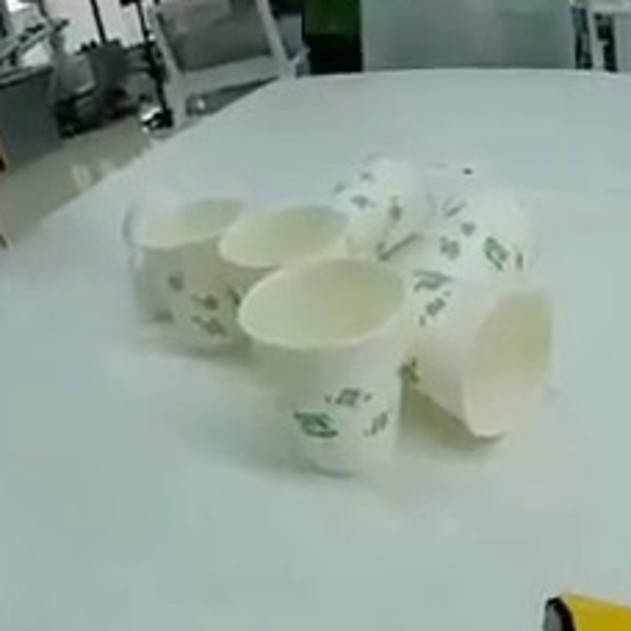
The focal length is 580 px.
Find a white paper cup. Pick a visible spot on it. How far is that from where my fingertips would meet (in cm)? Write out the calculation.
Where the fingertips would meet: pixel (308, 556), depth ≈ 12.8 cm
White paper cup: pixel (327, 322), depth ≈ 27.5 cm
Ahead = object depth − fingertip depth = 27.5 − 12.8 = 14.7 cm
Right of the fingertips ≈ 2.1 cm
Down from the fingertips ≈ -5.4 cm
Total distance = √(ahead² + right² + down²) = √(14.7² + 2.1² + (-5.4)²) = 15.8 cm
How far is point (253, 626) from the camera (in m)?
0.210
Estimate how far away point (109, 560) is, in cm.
25.2
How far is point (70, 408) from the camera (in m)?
0.363
